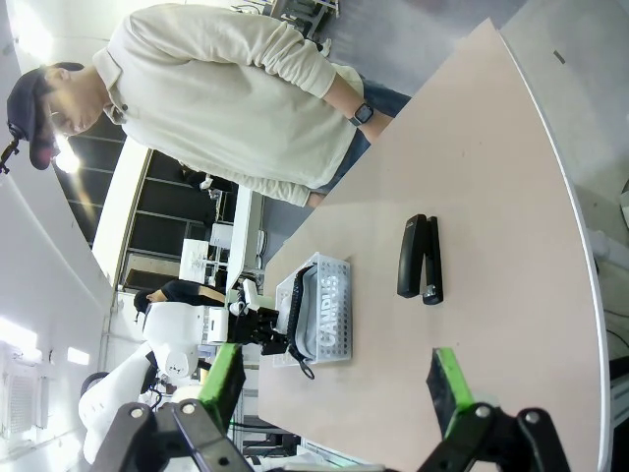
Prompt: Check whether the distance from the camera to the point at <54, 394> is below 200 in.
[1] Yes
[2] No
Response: [1] Yes

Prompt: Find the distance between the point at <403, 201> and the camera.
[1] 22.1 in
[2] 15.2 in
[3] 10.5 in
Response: [1] 22.1 in

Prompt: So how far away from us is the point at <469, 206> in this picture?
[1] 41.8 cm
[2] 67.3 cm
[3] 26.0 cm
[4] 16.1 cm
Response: [1] 41.8 cm

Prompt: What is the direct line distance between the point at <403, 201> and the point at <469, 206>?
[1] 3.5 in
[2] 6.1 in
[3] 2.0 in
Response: [2] 6.1 in

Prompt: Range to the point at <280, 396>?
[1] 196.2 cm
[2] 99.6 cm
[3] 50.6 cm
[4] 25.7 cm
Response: [2] 99.6 cm

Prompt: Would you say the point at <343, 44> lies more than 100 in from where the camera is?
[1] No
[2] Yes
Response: [2] Yes

